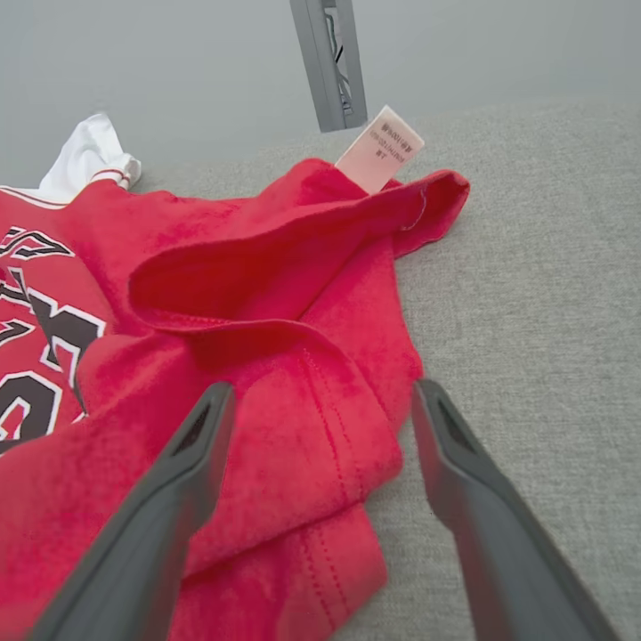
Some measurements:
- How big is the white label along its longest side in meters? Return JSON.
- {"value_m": 0.030}
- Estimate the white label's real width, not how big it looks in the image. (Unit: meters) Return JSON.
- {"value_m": 0.021}
